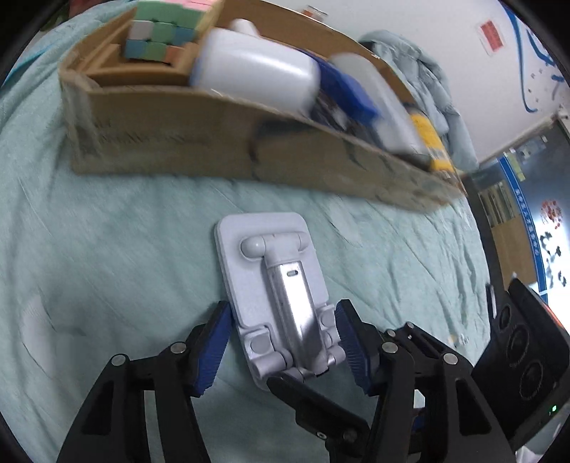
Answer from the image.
Which one's nearer, the point at (439, 131) or the point at (178, 254)?
Answer:
point at (178, 254)
Tell me the distance between the camera and the point at (266, 291). [centimetres] Just the number.
Answer:
11.8
Distance of the point at (251, 239) from the lens? [centimetres] Just the number.
Answer:
11.8
Find the real distance, not the image one, between the point at (402, 208) and the point at (266, 291). [centimetres] Just the number.
Answer:
21.4
Estimate the camera's range to the point at (316, 369). [centimetres] Just the number.
Answer:
10.8
31 cm — is the point at (377, 127) closer than that to the camera? Write 1 for yes and 0 for no.
Answer:
1
camera to the point at (402, 208) distance pls
[centimetres] Just the number.
Answer:
24.4
